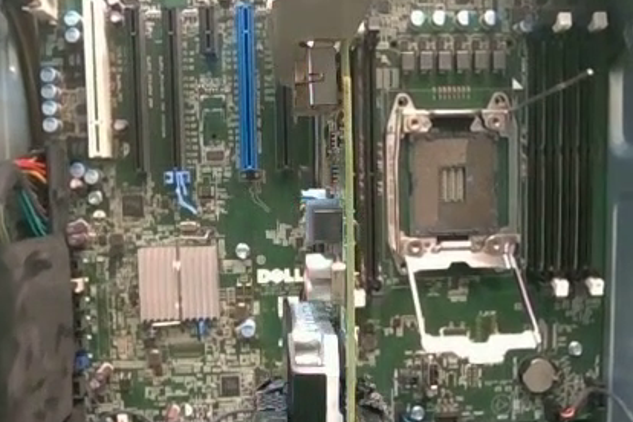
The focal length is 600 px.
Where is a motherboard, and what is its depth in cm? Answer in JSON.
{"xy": [204, 179], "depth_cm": 34.3}
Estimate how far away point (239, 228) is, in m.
0.345
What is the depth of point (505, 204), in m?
0.348
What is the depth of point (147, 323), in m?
0.347
